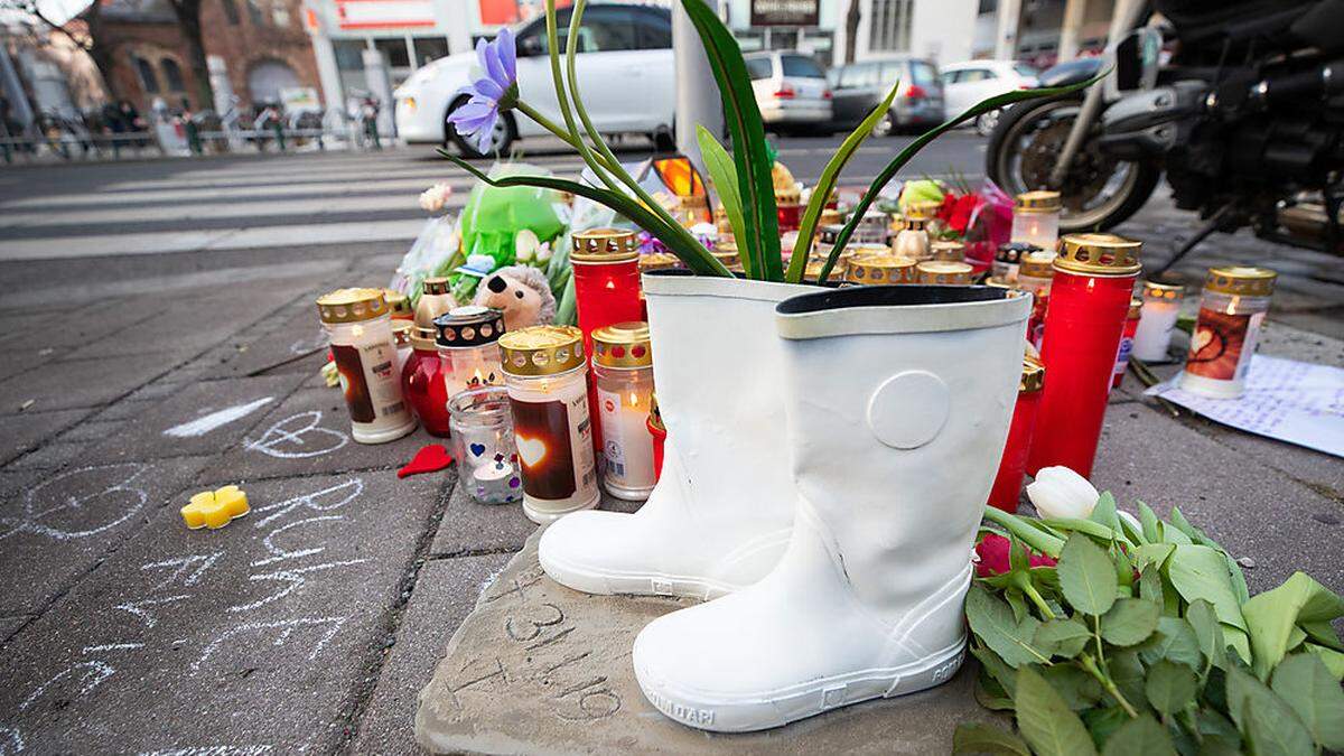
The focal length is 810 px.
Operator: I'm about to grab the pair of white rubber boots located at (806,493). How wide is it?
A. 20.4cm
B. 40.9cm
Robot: A
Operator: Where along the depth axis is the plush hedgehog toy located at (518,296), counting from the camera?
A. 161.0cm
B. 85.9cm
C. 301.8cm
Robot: B
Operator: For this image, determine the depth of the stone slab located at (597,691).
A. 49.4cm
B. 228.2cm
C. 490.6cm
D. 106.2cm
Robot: A
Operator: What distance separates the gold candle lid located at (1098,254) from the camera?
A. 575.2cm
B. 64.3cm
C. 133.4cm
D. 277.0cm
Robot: B
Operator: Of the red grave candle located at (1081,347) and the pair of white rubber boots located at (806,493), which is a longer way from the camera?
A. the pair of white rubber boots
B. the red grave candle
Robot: B
